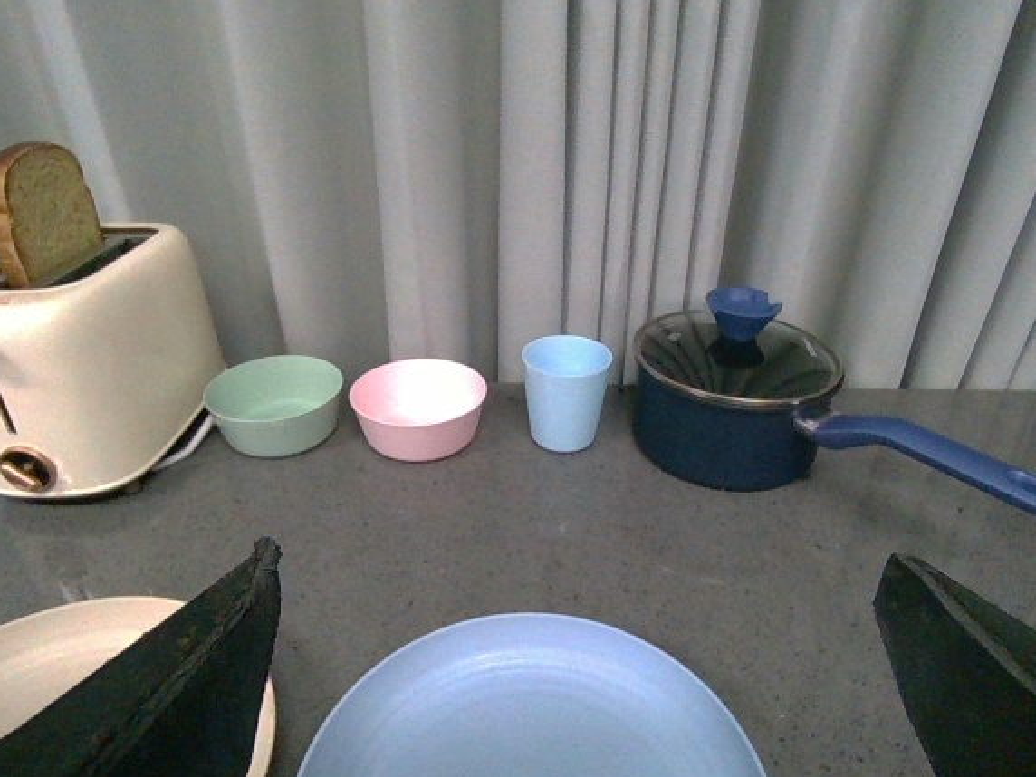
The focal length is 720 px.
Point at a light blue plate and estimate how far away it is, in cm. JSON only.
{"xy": [531, 730], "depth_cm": 38.7}
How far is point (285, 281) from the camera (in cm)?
66.6
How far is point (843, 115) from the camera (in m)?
0.586
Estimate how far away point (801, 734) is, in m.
0.390
